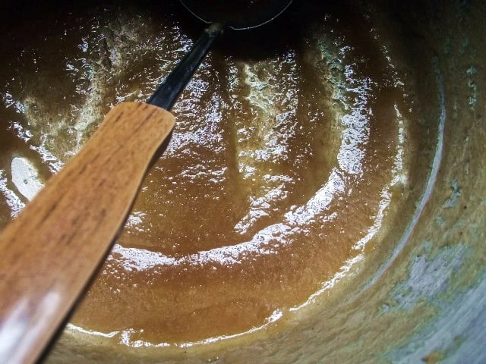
Depth of the thin metal rod from the viewer? [centimetres] 47.8
How wide is the thin metal rod, so I know how far to open the claw? [centimetres] 1.2
